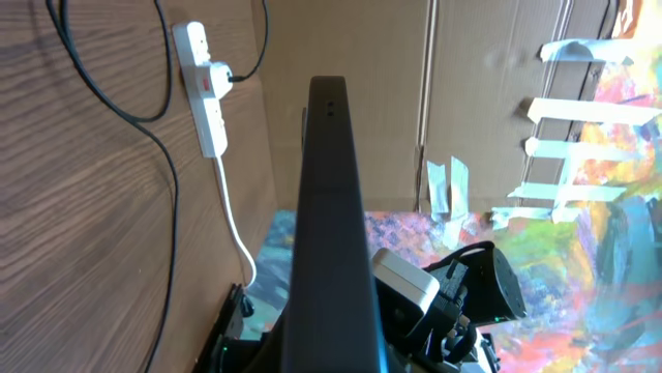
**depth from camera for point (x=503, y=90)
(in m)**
0.872 m.

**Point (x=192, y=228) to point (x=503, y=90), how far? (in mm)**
813 mm.

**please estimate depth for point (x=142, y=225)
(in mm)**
407 mm.

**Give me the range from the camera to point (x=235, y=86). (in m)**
0.712 m.

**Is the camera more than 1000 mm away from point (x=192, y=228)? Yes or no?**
No.

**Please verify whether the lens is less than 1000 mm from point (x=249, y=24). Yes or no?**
Yes.

